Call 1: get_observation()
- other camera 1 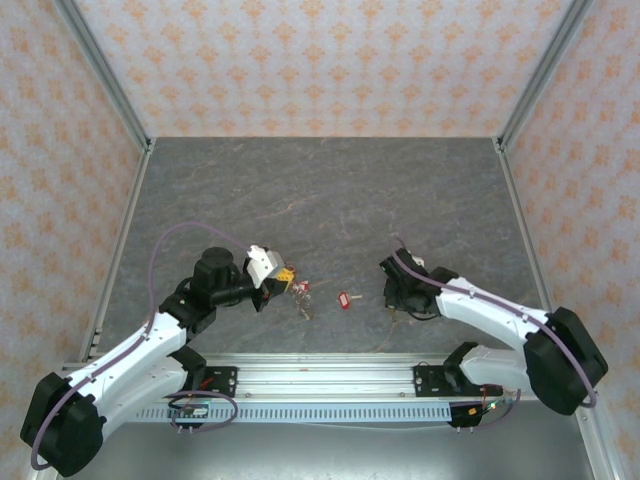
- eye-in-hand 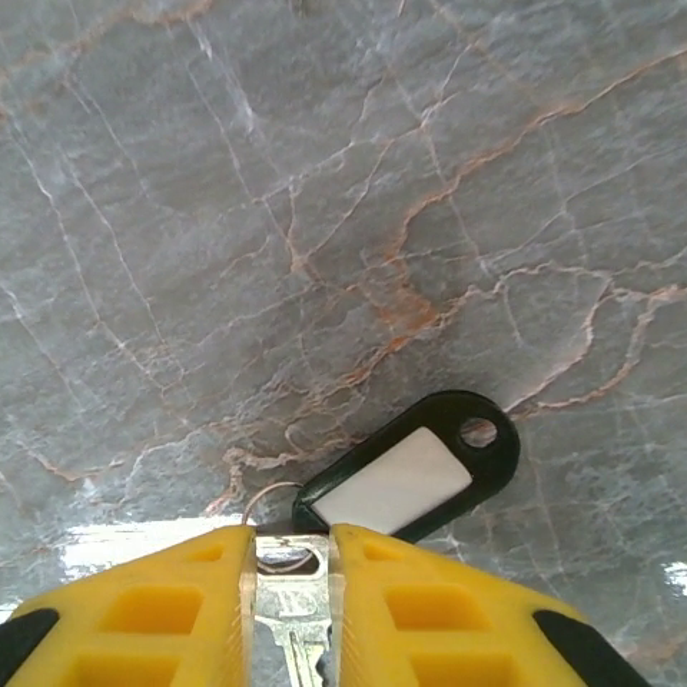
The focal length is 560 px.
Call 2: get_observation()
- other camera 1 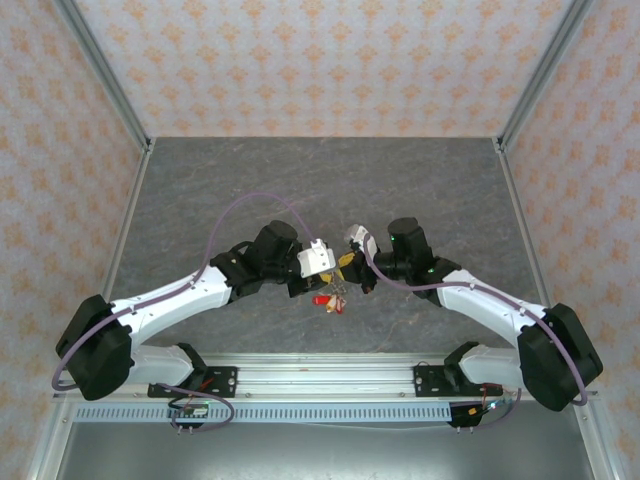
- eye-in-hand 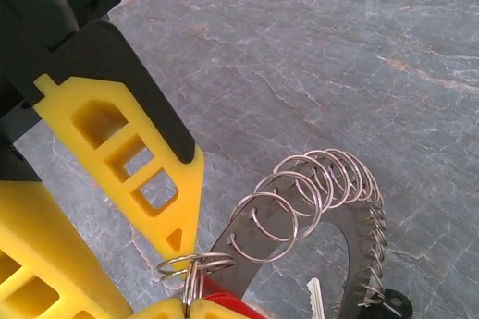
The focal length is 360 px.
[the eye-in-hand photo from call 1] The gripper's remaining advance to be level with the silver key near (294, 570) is 14 mm.
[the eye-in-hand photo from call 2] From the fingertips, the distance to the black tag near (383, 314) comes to 154 mm.
